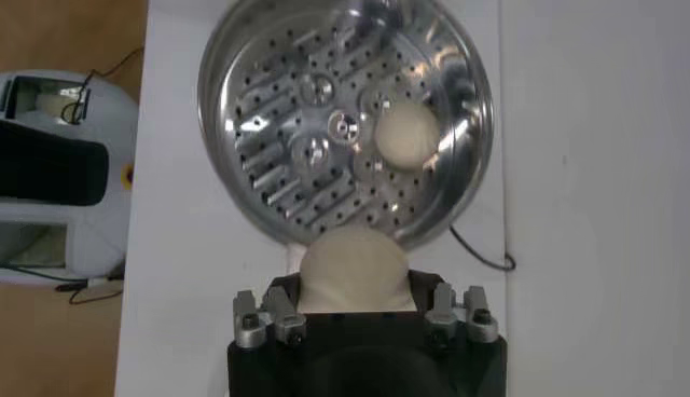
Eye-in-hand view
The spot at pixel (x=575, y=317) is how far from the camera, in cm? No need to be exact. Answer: 60 cm or so.
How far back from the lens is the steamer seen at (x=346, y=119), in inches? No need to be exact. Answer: That's 16 in.
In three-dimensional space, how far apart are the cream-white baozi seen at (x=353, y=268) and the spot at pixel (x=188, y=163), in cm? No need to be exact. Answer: Approximately 39 cm.
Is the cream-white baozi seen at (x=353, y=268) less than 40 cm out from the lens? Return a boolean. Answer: true
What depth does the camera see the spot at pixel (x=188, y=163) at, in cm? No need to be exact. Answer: The depth is 52 cm.
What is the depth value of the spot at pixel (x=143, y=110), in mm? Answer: It's 513 mm away.
